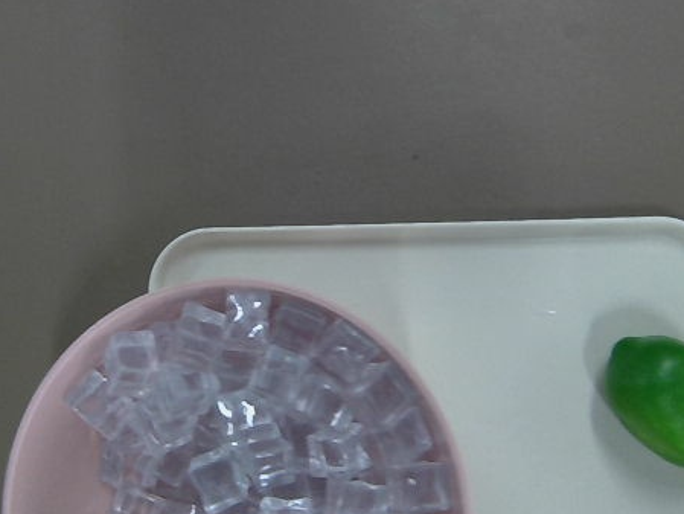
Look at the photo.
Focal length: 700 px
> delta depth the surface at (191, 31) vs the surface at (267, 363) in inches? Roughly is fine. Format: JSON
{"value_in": 4}
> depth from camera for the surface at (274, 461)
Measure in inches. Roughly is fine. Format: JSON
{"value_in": 13}
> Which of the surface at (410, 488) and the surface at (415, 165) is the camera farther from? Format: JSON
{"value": "surface at (415, 165)"}
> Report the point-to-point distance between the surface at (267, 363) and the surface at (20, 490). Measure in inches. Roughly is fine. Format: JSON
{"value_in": 5}
